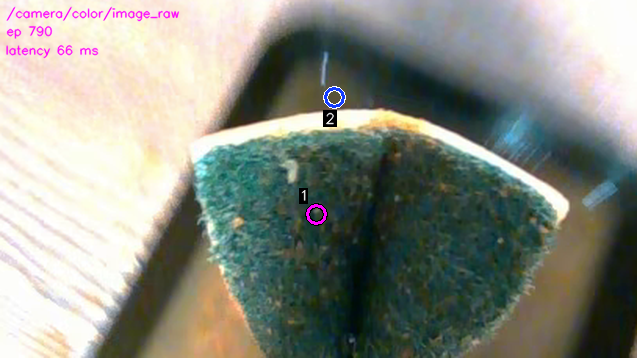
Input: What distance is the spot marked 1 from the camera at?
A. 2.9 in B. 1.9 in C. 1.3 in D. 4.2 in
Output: A
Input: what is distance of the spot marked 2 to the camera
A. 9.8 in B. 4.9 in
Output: A
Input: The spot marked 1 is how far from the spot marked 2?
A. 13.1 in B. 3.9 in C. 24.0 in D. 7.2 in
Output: D
